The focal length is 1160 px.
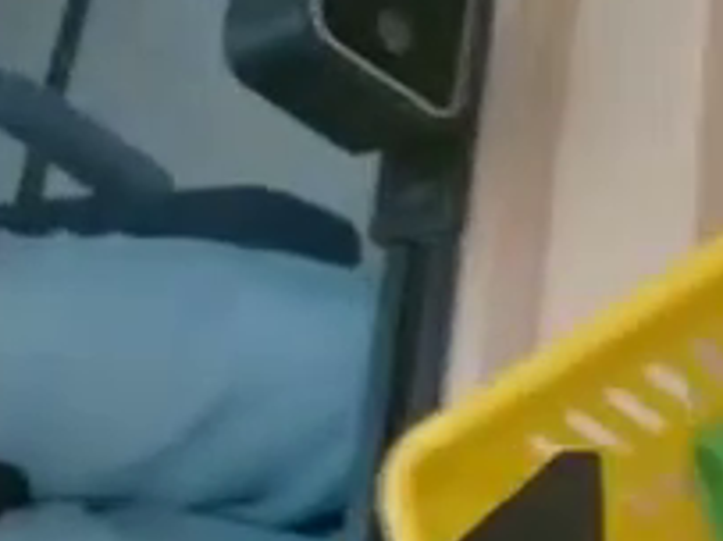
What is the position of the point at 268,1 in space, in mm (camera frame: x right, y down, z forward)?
(-17, -52, 231)

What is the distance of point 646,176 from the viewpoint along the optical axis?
0.736 feet

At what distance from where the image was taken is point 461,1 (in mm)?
251

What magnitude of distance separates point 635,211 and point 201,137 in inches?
61.50

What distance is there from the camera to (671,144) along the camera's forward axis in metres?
0.223

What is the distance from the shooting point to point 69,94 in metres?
2.004

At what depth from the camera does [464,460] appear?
15.7cm

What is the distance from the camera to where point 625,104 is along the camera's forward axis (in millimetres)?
234

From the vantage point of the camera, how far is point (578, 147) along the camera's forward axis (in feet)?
0.779

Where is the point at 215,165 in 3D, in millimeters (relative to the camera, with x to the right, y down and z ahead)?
(-196, -147, 1704)

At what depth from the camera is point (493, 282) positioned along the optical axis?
0.240 meters

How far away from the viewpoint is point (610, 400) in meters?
0.156

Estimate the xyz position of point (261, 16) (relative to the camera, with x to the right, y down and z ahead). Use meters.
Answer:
(-0.018, -0.049, 0.230)
